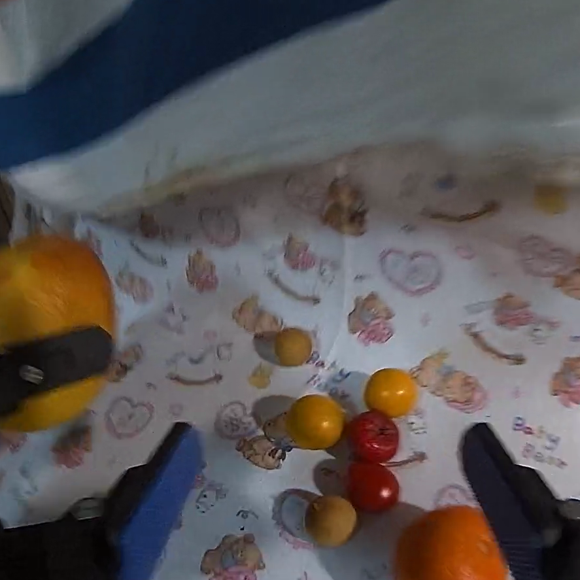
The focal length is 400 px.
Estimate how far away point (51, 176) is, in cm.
18.4
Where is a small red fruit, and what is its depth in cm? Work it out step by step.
Pixel: (373, 434)
Opposite edges: (366, 411), (381, 462)
Size in the image = √((381 - 366)² + (462 - 411)²) = 53 px
Real size ≈ 2.7 cm
Distance from the camera = focal length · real size / size in the image = 400 · 2.7 / 53 = 20.4 cm
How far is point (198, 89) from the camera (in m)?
0.14
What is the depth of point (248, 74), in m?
0.12
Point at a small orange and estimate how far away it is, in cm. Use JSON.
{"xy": [449, 567], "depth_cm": 12.1}
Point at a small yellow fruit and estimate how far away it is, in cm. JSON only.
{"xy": [329, 520], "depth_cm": 16.0}
